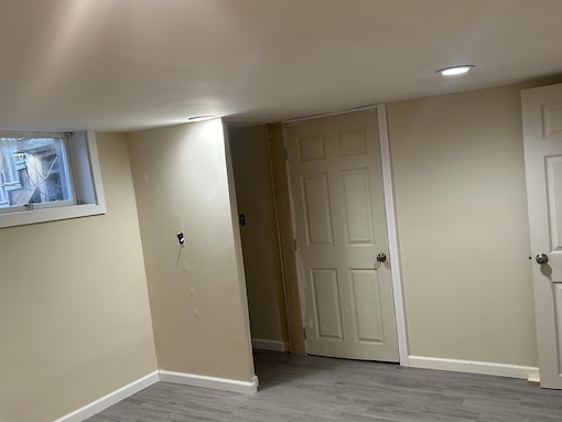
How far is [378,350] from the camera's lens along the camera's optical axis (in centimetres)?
400

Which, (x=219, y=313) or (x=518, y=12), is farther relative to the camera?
(x=219, y=313)

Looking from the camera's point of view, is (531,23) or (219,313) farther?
(219,313)

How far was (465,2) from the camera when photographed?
60.0 inches

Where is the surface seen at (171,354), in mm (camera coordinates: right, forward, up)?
(-852, 4017, -1114)

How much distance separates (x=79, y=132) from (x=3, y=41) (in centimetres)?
231

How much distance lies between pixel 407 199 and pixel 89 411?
2.66 metres

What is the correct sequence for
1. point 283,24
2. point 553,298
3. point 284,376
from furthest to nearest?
point 284,376
point 553,298
point 283,24

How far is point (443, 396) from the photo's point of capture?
10.9 feet

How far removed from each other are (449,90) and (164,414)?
2844mm

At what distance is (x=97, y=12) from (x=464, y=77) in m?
2.17

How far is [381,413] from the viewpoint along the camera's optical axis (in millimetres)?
3169

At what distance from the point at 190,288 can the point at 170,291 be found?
0.20m

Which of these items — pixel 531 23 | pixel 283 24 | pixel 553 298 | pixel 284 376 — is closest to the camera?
pixel 283 24

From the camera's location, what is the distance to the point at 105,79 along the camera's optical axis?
2.02m

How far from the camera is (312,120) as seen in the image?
13.4 feet

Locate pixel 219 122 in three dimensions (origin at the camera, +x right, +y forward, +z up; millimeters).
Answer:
(-417, 3556, 599)

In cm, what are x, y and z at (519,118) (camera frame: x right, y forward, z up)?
(151, 330, 58)

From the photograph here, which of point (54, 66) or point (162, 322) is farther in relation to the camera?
point (162, 322)

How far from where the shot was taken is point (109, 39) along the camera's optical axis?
151cm

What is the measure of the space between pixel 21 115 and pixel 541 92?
2.91 m

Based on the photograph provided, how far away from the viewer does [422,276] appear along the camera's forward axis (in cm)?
375

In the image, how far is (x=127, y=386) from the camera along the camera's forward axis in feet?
12.6
